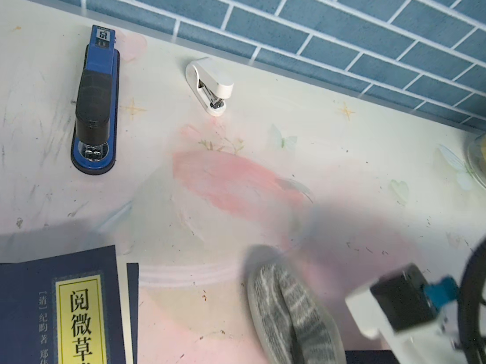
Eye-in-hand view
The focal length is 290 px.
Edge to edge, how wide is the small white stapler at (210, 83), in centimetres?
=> 4.5 centimetres
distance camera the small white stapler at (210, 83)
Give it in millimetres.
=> 337 millimetres
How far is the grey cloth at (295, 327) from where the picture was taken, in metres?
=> 0.277 metres
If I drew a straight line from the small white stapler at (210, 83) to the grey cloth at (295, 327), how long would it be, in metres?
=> 0.259 metres
